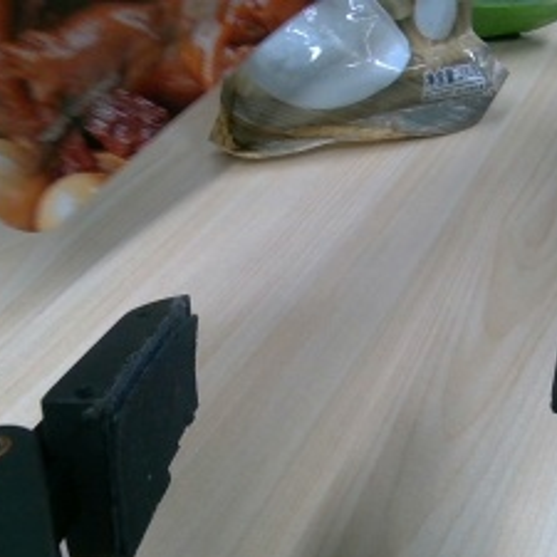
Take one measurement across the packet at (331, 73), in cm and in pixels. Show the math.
Actual size ≈ 12.9 cm
Edges: (224, 88), (490, 53)
Apparent size = √((490 - 224)² + (88 - 53)²) = 268 px
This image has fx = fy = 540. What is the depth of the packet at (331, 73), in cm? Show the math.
Depth = focal length · actual size / apparent size = 540 · 12.9 / 268 = 26.0 cm
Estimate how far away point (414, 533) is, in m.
0.151
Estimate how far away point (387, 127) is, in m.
0.250
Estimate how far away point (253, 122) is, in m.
0.235
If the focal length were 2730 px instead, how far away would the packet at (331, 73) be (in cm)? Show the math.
Depth = focal length · actual size / apparent size = 2730 · 12.9 / 268 = 131.4 cm
